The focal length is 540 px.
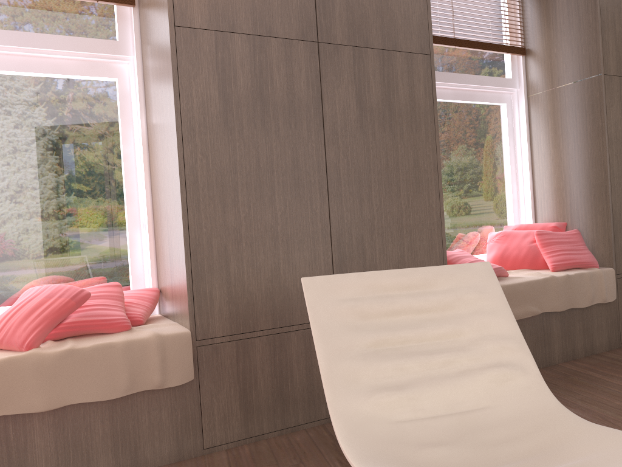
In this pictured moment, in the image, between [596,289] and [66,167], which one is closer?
[66,167]

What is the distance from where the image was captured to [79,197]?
2.73 meters

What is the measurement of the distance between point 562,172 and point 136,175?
2886 millimetres

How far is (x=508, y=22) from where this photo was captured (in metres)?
4.04

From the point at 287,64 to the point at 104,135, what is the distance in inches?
41.0

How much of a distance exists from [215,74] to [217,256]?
786 millimetres

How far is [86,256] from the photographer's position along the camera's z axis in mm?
2738

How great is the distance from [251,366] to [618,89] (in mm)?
3045

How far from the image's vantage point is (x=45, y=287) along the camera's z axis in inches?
90.3

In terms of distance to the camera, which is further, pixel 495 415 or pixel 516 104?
pixel 516 104

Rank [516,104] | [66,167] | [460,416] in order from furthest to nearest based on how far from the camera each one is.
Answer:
[516,104]
[66,167]
[460,416]

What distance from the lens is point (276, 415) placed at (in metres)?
2.42

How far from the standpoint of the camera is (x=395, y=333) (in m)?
1.72

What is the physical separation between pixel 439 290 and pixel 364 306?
0.29m

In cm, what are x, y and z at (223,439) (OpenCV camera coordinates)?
(-37, 88, 230)

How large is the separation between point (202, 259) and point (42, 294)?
668 mm

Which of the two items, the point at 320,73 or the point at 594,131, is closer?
the point at 320,73

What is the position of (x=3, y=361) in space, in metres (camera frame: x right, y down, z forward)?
(-1.10, 0.46, 1.92)

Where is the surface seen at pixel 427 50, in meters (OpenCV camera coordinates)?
(0.62, -0.97, 2.86)

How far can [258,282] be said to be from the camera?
7.84ft

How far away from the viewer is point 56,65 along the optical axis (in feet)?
8.78

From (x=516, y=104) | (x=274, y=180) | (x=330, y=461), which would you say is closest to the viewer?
(x=330, y=461)

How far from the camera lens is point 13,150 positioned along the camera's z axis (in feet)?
8.52
